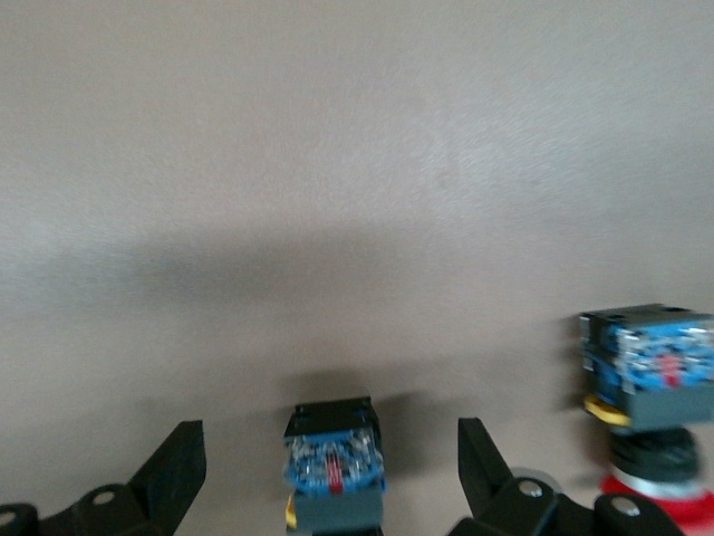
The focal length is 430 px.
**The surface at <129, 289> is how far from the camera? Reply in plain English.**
Around 17.6 centimeters.

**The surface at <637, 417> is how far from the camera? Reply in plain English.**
Around 15.2 centimeters.

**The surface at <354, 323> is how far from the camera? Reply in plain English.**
Around 17.8 centimeters.

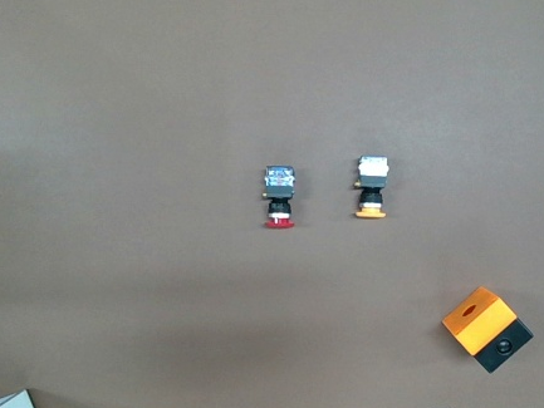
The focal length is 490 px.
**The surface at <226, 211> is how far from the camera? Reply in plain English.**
Around 66.1 centimeters.

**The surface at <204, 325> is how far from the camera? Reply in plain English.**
Around 66.9 centimeters.

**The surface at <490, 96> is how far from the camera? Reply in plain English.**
Around 61.4 centimeters.

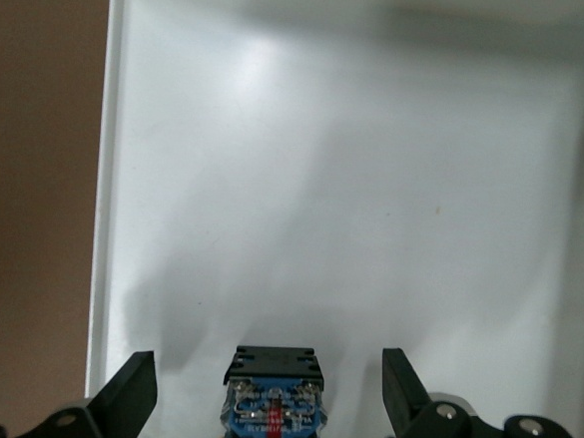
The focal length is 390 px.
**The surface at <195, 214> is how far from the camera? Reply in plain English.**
Around 16.3 centimeters.

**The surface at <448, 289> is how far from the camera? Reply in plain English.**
Around 17.1 centimeters.

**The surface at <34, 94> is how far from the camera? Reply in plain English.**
Around 21.9 centimeters.

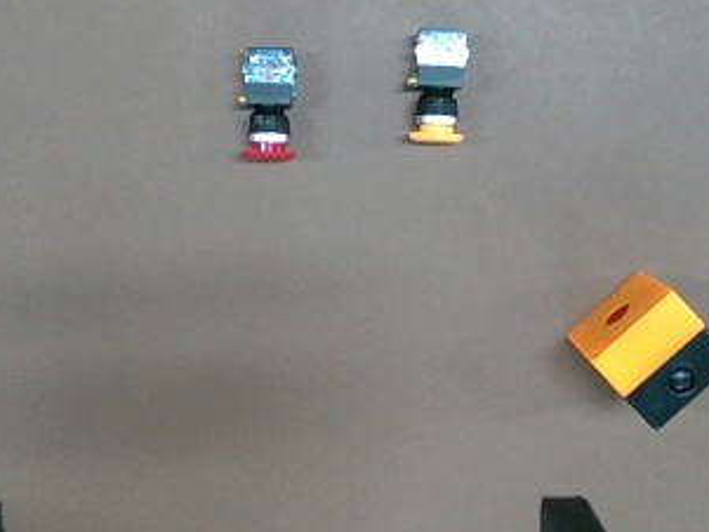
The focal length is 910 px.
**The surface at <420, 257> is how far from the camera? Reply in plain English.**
Around 67.2 centimeters.

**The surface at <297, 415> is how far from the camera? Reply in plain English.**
Around 69.3 centimeters.

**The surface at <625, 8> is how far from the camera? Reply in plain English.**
Around 63.9 centimeters.

